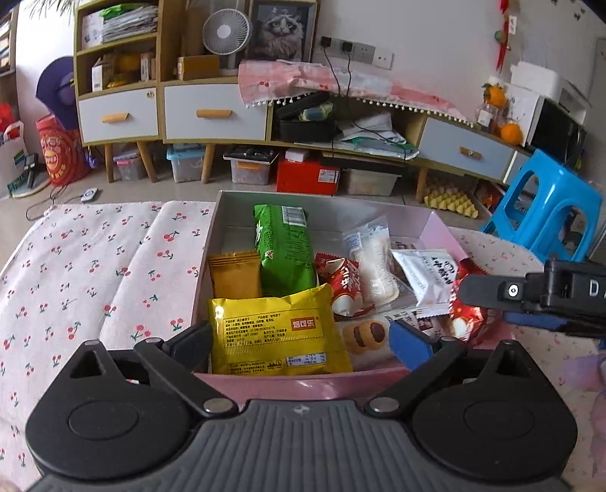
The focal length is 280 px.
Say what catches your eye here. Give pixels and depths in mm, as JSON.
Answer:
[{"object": "cherry-print cloth", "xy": [94, 265], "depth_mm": 237}, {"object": "green wrapped pack", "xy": [284, 249], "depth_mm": 223}, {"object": "yellow foil packet", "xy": [276, 333], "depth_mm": 164}, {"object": "pink cardboard box", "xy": [441, 231], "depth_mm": 302}]

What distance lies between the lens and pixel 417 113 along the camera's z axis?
0.89 m

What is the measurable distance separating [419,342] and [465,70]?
4.606 feet

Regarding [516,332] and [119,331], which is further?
[516,332]

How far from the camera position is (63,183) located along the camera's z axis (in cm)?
92.8

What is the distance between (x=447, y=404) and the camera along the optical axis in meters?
0.06

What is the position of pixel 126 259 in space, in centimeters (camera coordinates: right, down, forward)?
(-17.8, 0.2, 25.0)

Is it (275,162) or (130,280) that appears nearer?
(130,280)

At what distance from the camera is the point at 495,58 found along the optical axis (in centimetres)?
84.4

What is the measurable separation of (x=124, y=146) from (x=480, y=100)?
5.281 ft

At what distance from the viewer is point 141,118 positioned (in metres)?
0.80

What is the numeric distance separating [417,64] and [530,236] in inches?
33.24

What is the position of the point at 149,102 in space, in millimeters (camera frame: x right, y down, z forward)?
(-523, -537, 769)

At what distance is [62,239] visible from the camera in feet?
0.83

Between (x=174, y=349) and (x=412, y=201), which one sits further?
(x=412, y=201)

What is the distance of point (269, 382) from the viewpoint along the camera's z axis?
143 mm

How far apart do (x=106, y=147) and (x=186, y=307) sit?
1.06 m

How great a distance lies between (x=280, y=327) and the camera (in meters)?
0.17
